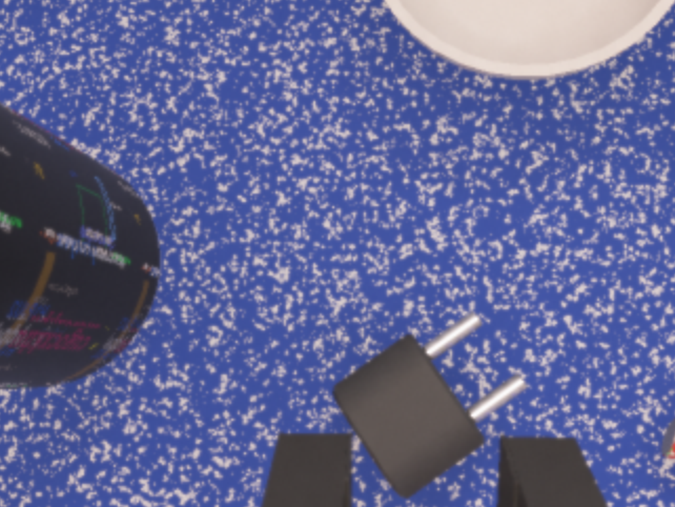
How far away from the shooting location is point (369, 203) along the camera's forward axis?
0.750 ft

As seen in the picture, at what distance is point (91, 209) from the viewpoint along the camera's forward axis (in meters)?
0.185

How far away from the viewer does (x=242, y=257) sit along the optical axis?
23.1 cm

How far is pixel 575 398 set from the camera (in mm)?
215

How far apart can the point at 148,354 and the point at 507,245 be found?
105mm

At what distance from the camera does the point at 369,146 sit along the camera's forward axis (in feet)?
0.758

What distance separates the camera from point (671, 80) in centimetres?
22.3

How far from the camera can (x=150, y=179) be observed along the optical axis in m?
0.237

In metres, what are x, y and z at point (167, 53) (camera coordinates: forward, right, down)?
(0.242, -0.051, -0.060)

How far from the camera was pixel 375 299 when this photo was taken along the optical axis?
0.225m

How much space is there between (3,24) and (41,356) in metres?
0.120

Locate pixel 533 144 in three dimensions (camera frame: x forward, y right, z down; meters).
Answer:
(0.225, 0.055, -0.031)
